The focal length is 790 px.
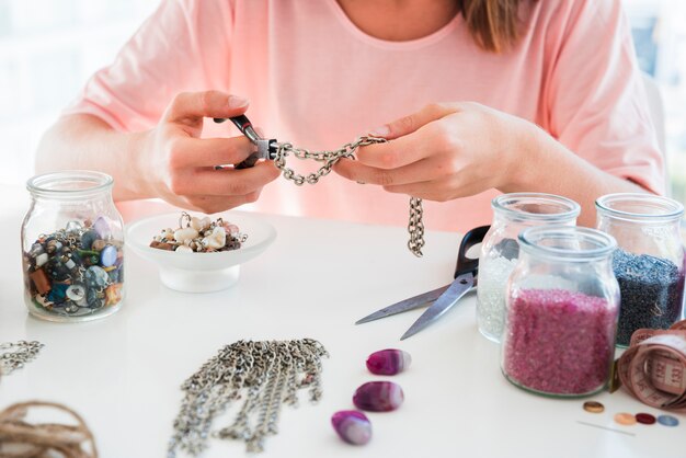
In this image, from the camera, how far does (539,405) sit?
70 cm

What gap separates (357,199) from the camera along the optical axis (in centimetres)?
142

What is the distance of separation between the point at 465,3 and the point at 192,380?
869 mm

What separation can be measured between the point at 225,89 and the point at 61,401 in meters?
0.90

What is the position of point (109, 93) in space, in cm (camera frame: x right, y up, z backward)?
(-40, 23, -134)

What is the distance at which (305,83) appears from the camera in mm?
1407

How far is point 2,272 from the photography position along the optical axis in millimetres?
1002

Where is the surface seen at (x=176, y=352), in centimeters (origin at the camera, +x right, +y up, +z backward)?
(-17, -12, -80)

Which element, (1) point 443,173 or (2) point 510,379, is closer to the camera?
(2) point 510,379

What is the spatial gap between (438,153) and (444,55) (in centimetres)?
52

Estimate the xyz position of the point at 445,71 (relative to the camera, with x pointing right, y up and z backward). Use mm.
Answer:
(178, 274, -1371)

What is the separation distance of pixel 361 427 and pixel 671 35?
262 cm

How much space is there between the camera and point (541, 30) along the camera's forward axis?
1333 millimetres

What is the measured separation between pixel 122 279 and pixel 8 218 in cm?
41

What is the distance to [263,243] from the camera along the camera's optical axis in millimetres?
953

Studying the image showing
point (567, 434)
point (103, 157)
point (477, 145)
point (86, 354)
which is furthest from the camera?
point (103, 157)

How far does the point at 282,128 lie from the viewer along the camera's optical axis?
142cm

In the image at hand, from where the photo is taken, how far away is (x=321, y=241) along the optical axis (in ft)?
3.71

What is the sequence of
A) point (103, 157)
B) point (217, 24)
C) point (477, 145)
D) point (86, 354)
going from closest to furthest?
point (86, 354)
point (477, 145)
point (103, 157)
point (217, 24)

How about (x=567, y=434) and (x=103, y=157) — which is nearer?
(x=567, y=434)

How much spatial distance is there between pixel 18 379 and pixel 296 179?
371 millimetres

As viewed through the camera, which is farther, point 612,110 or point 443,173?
point 612,110

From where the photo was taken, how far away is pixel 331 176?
143cm
